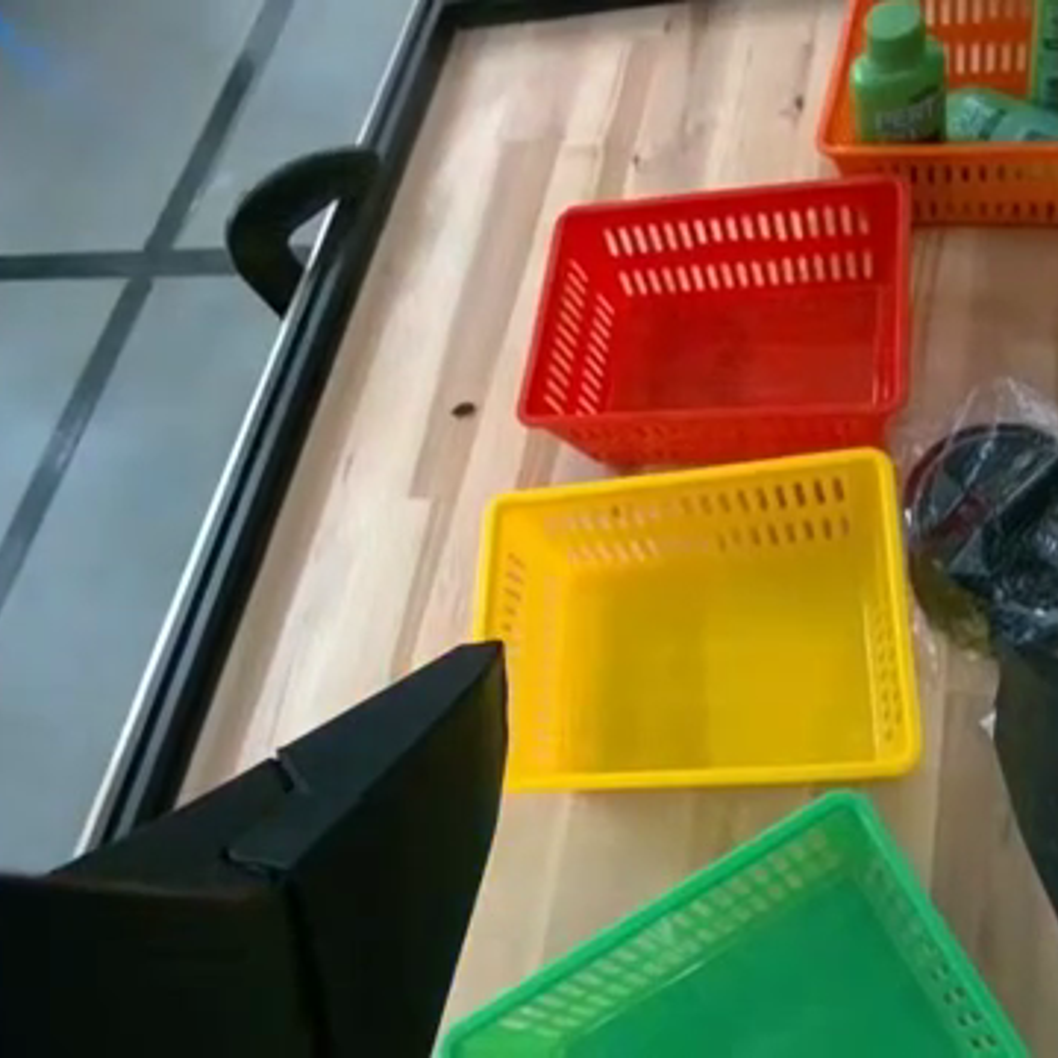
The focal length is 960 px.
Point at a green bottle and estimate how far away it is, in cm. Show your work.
Position in the image: (900, 72)
Edges: (850, 72), (944, 72)
Span in pixels = 944 - 850 = 94 px
Physical span: about 3.7 cm
Depth = focal length * physical span / span in pixels = 960 * 3.7 / 94 = 37.8 cm
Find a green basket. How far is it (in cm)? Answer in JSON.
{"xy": [794, 956], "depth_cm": 32.1}
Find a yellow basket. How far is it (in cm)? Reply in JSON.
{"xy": [692, 592], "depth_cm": 38.6}
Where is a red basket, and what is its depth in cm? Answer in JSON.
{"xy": [724, 310], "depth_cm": 44.5}
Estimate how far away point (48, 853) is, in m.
1.412
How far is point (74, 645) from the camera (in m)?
1.570
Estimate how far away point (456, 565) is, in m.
0.426
